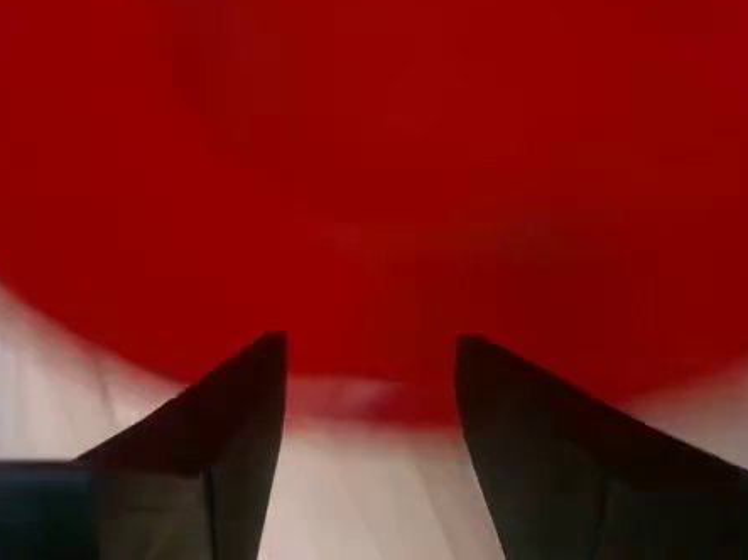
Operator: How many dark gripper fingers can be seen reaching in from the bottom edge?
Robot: There are two dark gripper fingers.
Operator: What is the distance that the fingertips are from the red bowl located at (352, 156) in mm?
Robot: about 58 millimeters
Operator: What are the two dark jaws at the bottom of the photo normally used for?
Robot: gripping and picking up objects
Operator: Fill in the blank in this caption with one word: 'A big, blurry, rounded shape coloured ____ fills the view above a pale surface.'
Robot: red
